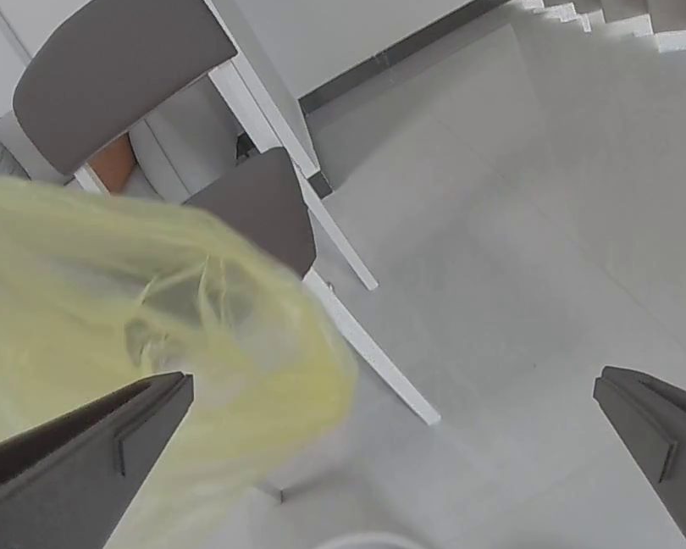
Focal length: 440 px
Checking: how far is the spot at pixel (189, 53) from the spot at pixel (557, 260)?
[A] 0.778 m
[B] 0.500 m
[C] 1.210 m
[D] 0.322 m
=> A
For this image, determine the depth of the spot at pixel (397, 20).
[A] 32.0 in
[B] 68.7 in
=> B
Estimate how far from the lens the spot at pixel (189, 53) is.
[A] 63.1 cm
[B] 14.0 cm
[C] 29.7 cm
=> A
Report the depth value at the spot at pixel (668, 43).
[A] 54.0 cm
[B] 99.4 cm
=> B
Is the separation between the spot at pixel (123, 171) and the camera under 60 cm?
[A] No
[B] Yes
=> A
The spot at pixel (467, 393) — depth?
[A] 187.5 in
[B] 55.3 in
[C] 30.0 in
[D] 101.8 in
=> C
